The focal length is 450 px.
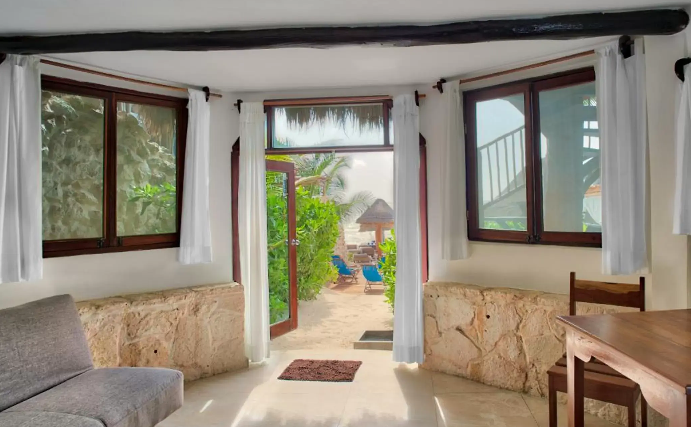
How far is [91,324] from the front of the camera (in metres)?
3.34

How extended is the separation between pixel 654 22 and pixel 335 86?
2488 mm

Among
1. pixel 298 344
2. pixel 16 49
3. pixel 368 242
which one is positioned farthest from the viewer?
pixel 368 242

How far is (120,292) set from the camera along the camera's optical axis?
380 centimetres

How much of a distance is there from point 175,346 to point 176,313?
0.26 metres

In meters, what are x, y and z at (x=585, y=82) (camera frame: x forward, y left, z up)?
(3.03, -1.71, 0.93)

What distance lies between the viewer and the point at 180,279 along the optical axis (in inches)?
161

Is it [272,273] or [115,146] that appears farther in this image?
[272,273]

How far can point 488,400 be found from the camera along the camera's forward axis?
3155mm

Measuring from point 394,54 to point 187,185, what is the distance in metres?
2.04

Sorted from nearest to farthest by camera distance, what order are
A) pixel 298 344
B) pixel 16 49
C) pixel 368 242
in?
1. pixel 16 49
2. pixel 298 344
3. pixel 368 242

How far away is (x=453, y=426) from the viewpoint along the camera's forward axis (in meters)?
2.80

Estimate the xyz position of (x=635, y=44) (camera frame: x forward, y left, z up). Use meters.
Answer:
(2.58, -1.79, 1.04)

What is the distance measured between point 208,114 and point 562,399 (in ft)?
11.8

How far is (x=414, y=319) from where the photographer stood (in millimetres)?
3836

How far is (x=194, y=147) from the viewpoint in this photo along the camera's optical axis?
13.0ft

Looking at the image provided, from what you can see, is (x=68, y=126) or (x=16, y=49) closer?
(x=16, y=49)

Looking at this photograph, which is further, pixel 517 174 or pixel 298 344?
pixel 298 344

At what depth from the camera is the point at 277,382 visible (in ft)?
12.2

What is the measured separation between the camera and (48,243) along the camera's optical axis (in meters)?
3.52

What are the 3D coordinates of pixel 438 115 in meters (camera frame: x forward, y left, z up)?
(3.87, -0.82, 0.86)

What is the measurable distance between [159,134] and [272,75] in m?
1.15

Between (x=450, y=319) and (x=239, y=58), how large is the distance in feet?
8.50
